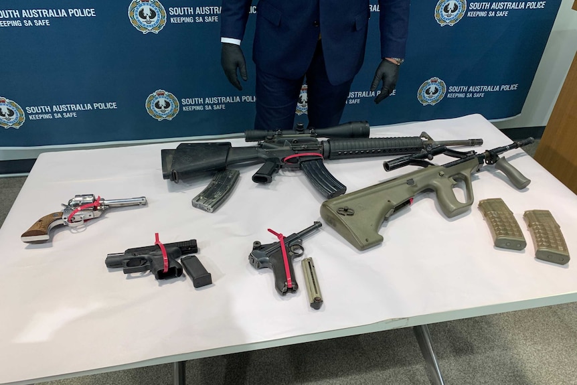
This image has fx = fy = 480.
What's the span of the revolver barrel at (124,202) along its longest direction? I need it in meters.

0.13

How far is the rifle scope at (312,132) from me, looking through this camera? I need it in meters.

1.57

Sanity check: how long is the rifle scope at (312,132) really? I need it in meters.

0.41

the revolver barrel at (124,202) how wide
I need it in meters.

0.02

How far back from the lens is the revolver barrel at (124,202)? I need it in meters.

1.38

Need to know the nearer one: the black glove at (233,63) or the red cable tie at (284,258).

red cable tie

